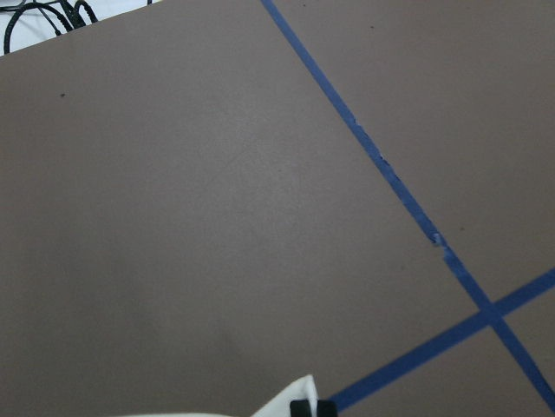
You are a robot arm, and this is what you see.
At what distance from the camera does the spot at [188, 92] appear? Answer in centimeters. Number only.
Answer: 35.7
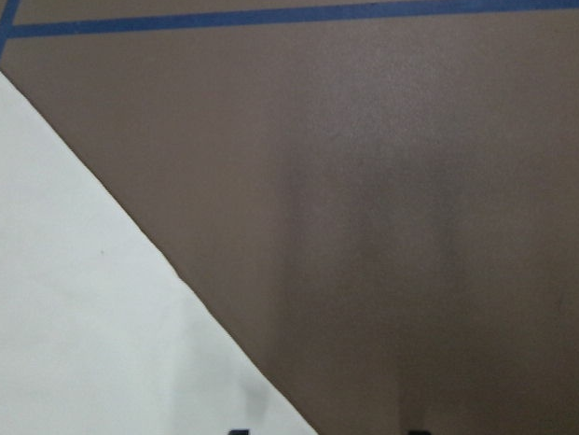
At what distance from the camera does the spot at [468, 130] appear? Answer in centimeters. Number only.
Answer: 20.2
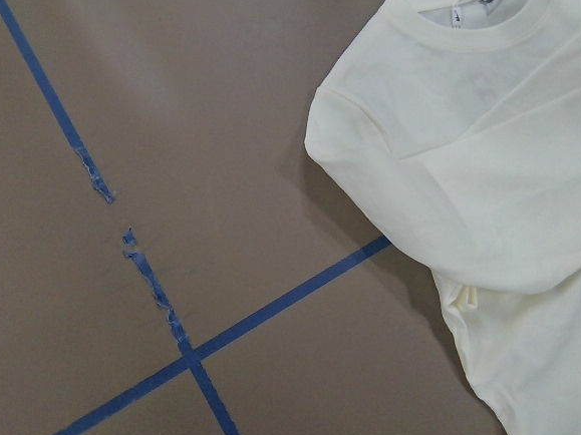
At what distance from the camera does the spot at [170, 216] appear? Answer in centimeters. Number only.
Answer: 38.4
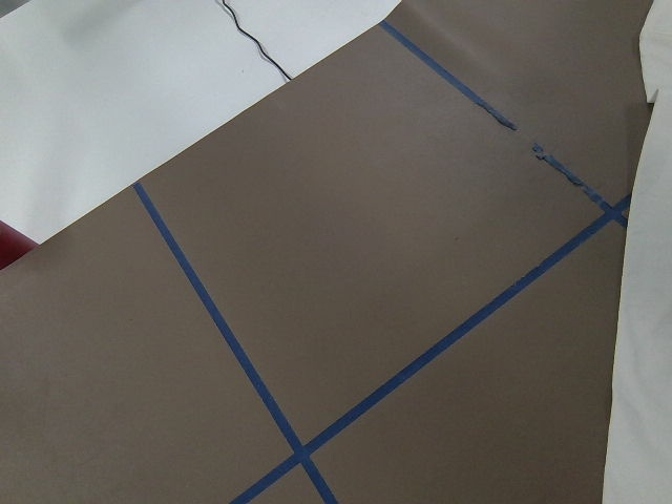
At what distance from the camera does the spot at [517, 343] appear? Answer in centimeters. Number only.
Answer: 47.3
